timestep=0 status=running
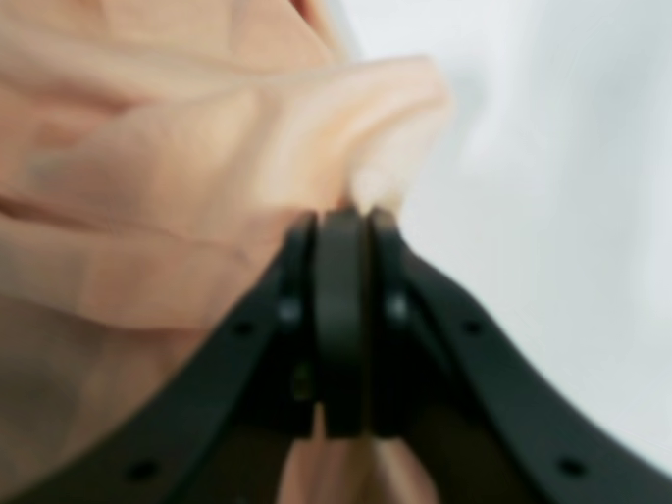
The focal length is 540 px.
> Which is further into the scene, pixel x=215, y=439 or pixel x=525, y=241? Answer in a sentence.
As for pixel x=215, y=439 and pixel x=525, y=241, the farther away is pixel x=525, y=241.
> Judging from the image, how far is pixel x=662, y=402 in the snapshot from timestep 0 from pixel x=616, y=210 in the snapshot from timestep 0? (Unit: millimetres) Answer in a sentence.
Pixel x=662, y=402 in the snapshot from timestep 0 and pixel x=616, y=210 in the snapshot from timestep 0 are 71 millimetres apart.
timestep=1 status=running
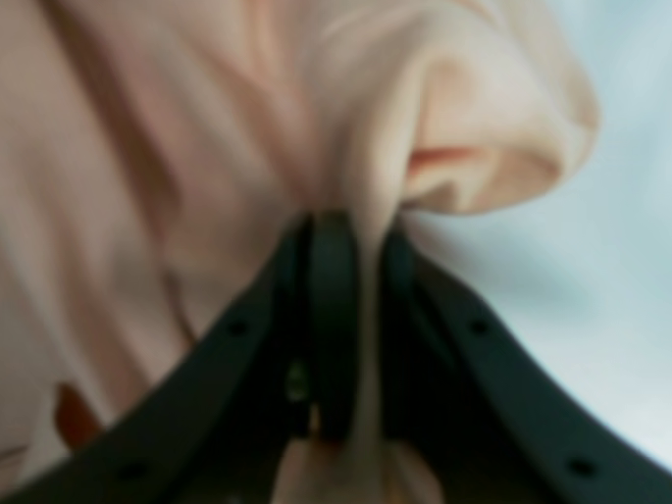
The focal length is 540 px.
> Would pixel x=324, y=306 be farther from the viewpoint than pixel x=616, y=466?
yes
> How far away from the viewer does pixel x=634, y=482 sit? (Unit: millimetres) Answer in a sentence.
From the viewpoint of this photo, pixel x=634, y=482 is 53 millimetres away.
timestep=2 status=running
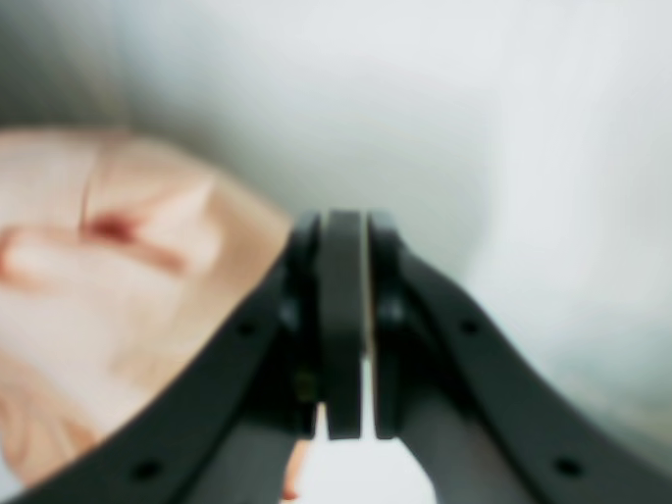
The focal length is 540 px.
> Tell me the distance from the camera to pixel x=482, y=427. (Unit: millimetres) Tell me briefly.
The camera's distance to pixel x=482, y=427 comes out to 65 millimetres.
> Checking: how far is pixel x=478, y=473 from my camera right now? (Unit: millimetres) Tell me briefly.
The camera depth at pixel x=478, y=473 is 68 millimetres.
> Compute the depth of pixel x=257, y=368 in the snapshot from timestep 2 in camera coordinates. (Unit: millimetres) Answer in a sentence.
Judging by eye, pixel x=257, y=368 in the snapshot from timestep 2 is 76 millimetres from the camera.
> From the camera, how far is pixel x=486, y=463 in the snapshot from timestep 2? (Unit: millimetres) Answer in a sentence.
Relative to the camera, pixel x=486, y=463 in the snapshot from timestep 2 sits at a depth of 65 millimetres.
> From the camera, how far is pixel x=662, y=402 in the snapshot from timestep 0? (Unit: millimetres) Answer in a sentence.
In camera coordinates, pixel x=662, y=402 in the snapshot from timestep 0 has a depth of 184 millimetres.
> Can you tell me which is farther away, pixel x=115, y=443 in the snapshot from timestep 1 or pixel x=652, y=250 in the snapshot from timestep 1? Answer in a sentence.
Between pixel x=115, y=443 in the snapshot from timestep 1 and pixel x=652, y=250 in the snapshot from timestep 1, the one lying at greater depth is pixel x=652, y=250 in the snapshot from timestep 1.
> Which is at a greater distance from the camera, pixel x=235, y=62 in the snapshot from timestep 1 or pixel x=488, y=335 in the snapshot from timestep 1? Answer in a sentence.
Between pixel x=235, y=62 in the snapshot from timestep 1 and pixel x=488, y=335 in the snapshot from timestep 1, the greater distance from the camera belongs to pixel x=235, y=62 in the snapshot from timestep 1.
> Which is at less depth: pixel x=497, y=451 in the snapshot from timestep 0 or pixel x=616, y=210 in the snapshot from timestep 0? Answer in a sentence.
Between pixel x=616, y=210 in the snapshot from timestep 0 and pixel x=497, y=451 in the snapshot from timestep 0, the nearer to the camera turns out to be pixel x=497, y=451 in the snapshot from timestep 0.
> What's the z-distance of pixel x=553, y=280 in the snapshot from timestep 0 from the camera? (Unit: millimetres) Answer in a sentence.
The z-distance from the camera to pixel x=553, y=280 in the snapshot from timestep 0 is 195 millimetres.
